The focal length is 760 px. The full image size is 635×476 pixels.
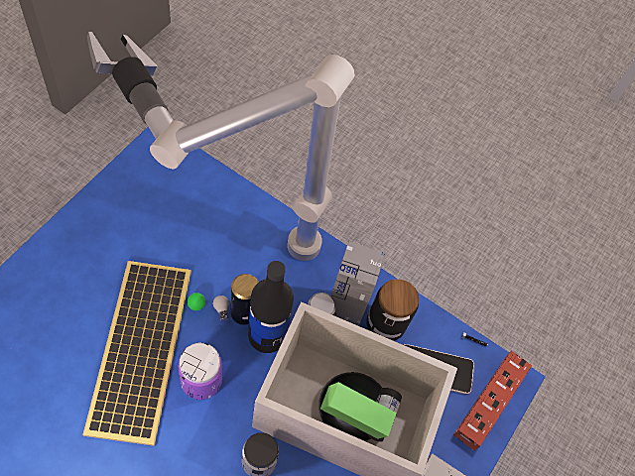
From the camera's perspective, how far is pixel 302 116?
101.41 inches

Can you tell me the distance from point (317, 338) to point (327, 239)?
26.5 centimetres

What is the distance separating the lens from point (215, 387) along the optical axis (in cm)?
140.1

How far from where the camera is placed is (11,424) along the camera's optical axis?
1.372 meters

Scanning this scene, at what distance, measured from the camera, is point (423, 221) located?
2.428m

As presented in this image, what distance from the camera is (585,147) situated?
2644 millimetres

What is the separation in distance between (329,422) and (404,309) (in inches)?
10.00

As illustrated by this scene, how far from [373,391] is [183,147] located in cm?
60.0

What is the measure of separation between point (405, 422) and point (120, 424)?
1.749ft

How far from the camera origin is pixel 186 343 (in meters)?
1.482

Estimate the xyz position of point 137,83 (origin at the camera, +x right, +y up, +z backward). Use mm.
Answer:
(-304, 260, -1272)

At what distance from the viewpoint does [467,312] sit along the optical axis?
2291 mm

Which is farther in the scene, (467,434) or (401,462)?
(467,434)

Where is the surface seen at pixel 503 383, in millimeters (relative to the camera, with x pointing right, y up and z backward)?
(360, -282, -1475)

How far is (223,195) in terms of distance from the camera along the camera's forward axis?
1.651m

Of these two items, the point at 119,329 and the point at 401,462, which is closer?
the point at 401,462

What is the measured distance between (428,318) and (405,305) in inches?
6.33

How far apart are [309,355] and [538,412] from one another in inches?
38.07

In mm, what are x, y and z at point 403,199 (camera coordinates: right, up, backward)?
(278, 124, -2460)

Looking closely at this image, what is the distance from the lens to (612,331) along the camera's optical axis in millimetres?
2315
